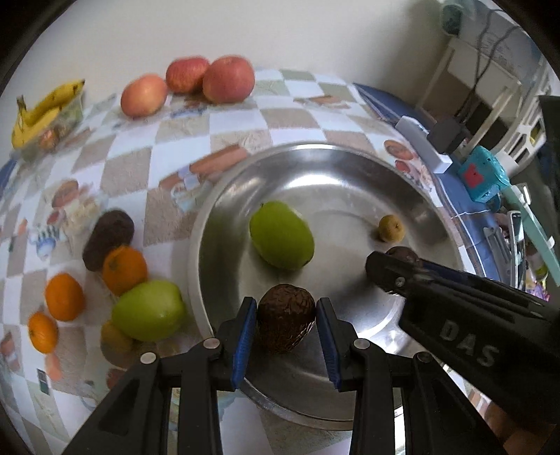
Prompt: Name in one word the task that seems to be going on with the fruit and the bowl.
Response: sorting

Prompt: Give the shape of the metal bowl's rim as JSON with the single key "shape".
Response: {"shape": "round"}

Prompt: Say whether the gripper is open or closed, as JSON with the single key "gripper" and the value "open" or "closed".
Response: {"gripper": "open"}

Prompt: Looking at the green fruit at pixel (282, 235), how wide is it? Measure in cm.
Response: 5.0

